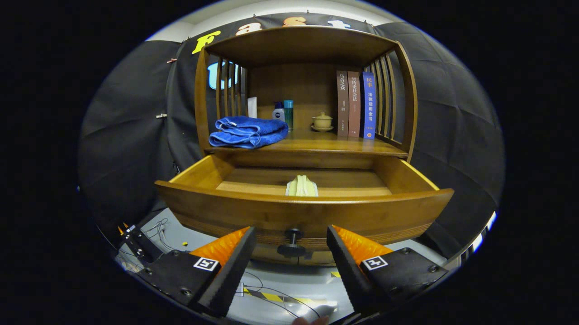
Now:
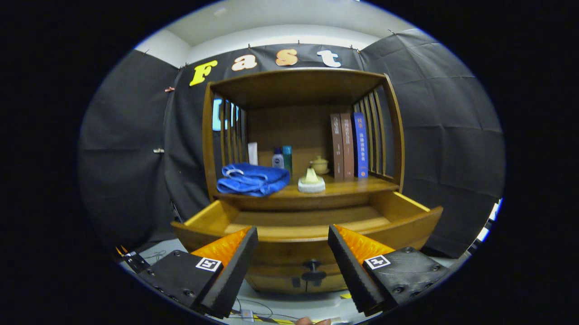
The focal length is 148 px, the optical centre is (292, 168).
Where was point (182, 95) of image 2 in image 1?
[185, 63]
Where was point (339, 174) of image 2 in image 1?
[342, 132]
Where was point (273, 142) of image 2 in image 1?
[274, 98]
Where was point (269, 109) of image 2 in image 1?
[273, 65]
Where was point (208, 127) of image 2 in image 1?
[201, 83]
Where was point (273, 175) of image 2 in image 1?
[268, 127]
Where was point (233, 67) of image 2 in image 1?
[237, 34]
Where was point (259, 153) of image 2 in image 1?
[259, 108]
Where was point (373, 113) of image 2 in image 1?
[385, 77]
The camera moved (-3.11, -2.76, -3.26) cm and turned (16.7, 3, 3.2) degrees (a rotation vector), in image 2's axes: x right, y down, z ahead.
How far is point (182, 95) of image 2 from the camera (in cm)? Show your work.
Match in image 1: (185, 63)
Lens distortion: too large to triangulate
Depth by eye ≈ 91.0 cm
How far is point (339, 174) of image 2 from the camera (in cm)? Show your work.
Match in image 1: (342, 132)
Lens distortion: too large to triangulate
Depth by eye ≈ 52.0 cm
